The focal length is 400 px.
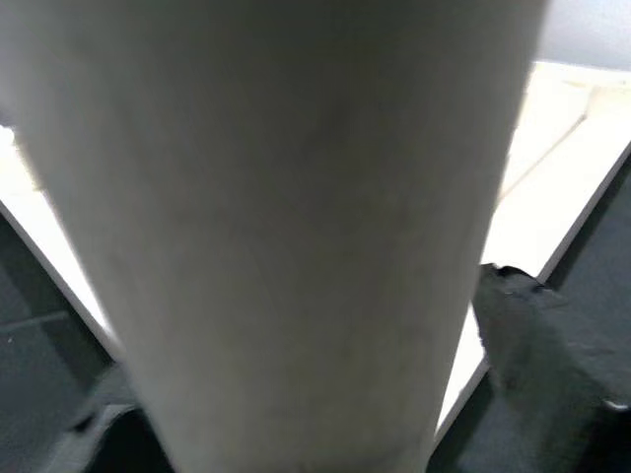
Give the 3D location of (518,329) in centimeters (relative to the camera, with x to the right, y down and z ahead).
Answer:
(3.8, 1.8, 7.5)

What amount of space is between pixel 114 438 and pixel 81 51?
0.054 metres

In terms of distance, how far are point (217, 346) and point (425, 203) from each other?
3.4 centimetres

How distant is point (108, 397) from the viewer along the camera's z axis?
6.4cm

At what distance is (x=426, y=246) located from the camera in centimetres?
5.1

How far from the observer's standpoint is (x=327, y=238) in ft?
0.153

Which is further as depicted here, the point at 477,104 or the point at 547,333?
the point at 547,333

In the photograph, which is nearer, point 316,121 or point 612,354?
point 316,121

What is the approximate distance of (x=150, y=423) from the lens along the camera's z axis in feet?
0.215

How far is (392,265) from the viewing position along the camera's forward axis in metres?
0.050

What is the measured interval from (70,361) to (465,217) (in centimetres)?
18.5

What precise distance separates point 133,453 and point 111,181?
0.044 meters

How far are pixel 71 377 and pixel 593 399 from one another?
185mm

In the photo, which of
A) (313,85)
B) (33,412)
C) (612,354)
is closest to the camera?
(313,85)

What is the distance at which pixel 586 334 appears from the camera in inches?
2.58

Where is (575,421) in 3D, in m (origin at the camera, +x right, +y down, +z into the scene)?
(0.040, 0.029, 0.061)

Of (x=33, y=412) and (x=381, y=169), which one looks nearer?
(x=381, y=169)

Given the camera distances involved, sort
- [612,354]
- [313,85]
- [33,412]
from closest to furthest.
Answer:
[313,85]
[612,354]
[33,412]

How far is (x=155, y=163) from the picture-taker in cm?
4.3

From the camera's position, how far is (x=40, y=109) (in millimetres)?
44

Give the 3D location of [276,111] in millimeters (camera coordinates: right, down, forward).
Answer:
(-4, -12, 40)

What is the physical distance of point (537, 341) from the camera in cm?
7.0
